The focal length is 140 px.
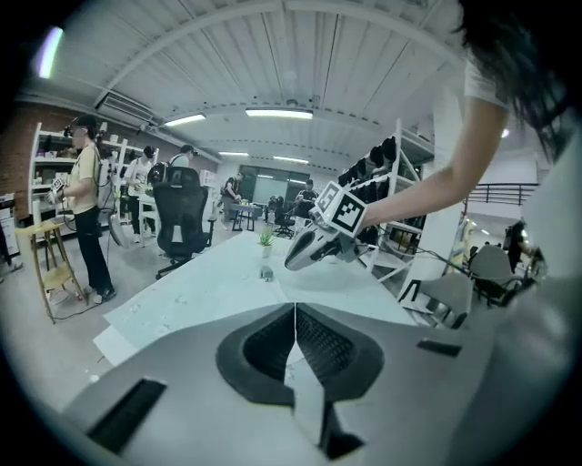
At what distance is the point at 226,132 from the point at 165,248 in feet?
13.586

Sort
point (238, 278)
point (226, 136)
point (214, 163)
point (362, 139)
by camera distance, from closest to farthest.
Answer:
point (238, 278) → point (362, 139) → point (226, 136) → point (214, 163)

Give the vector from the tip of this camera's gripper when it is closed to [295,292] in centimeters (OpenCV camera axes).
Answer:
(-0.1, 9.4, 22.6)

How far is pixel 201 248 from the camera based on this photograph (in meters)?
1.312

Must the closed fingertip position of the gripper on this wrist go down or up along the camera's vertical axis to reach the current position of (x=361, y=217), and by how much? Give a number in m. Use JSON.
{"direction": "up", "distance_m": 0.086}

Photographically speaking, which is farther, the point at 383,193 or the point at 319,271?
the point at 383,193

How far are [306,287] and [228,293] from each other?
203 millimetres

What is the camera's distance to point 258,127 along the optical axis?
10.220 feet

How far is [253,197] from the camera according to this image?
5.031 meters

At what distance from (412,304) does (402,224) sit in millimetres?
720

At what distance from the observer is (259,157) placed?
465.6cm

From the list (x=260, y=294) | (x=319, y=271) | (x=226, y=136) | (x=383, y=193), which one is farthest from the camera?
(x=226, y=136)

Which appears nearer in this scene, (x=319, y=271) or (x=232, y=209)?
(x=319, y=271)

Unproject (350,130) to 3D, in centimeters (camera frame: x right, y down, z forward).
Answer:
(133.3, -239.3, 255.0)

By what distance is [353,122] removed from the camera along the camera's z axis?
6.899ft

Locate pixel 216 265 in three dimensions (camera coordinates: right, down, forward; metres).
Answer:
(-0.229, 0.092, 0.382)

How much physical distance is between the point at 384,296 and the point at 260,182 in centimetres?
524.9

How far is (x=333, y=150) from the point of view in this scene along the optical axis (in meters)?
3.810

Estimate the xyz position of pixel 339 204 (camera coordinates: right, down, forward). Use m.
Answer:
(0.078, -0.051, 0.215)

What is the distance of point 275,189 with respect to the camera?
16.240 ft

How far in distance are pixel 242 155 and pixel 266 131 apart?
178.3cm

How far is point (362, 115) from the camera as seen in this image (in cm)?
193.4

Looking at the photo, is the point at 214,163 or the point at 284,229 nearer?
the point at 284,229

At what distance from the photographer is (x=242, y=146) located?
4435mm

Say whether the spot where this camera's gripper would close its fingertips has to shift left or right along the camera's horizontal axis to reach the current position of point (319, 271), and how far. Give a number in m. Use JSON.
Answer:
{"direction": "right", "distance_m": 0.092}

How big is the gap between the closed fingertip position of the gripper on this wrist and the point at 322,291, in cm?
28.1

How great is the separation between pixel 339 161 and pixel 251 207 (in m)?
3.493
